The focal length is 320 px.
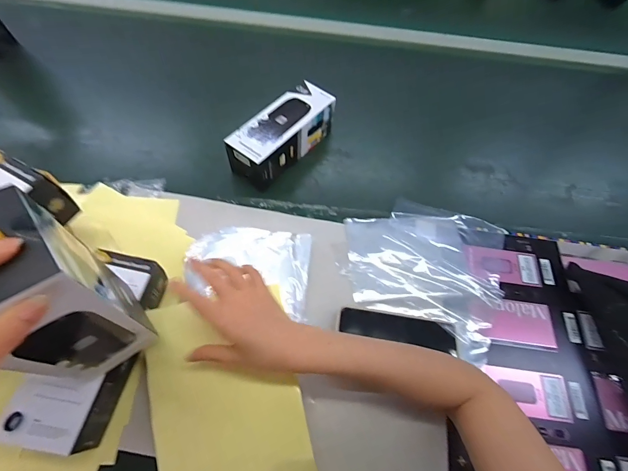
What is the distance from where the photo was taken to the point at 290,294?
0.422 meters

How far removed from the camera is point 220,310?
1.088ft

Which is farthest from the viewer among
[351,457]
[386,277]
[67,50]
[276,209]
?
[67,50]

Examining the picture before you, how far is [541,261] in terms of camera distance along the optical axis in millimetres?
507

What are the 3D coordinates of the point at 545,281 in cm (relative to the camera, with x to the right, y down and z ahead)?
(35.5, 7.1, 49.2)

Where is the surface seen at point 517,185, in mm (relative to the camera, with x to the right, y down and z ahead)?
(373, -91, 590)

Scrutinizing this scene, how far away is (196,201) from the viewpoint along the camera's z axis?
52.3 centimetres

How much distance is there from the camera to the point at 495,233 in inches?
20.68

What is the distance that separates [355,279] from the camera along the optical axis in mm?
477

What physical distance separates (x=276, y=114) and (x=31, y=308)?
1.474 ft

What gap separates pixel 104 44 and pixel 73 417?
83.1 centimetres

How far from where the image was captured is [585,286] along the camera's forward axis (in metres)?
0.473

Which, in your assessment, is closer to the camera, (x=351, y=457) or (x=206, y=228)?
(x=351, y=457)

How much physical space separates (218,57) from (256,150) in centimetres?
50.6

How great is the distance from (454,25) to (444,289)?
3.345 feet

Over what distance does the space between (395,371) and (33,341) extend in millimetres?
335

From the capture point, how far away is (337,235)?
0.505 m

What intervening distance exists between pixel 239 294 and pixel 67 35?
820 mm

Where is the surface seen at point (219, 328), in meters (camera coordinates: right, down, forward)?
(-0.096, 0.094, 0.325)

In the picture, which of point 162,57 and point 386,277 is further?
point 162,57

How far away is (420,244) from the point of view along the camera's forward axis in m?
0.502

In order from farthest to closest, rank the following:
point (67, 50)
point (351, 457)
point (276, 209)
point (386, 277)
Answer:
point (67, 50)
point (276, 209)
point (386, 277)
point (351, 457)

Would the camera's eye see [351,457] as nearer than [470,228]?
Yes
